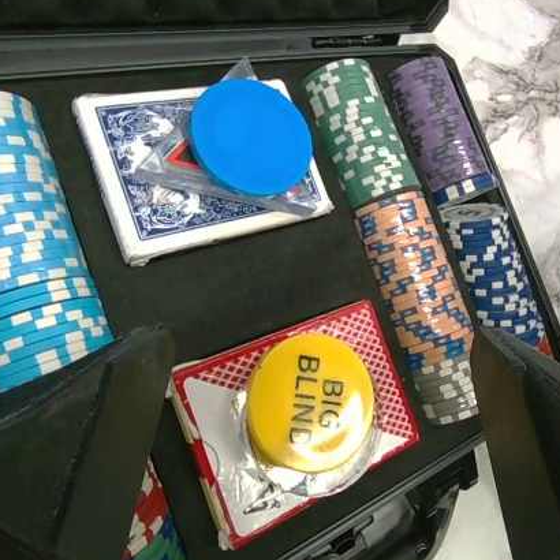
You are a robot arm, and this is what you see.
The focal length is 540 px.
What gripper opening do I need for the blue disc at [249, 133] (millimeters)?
49 mm

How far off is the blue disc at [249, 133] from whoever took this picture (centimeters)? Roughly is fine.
21 cm

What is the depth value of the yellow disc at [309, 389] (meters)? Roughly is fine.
0.19 m

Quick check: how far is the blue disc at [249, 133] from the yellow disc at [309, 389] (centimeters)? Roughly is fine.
10 cm

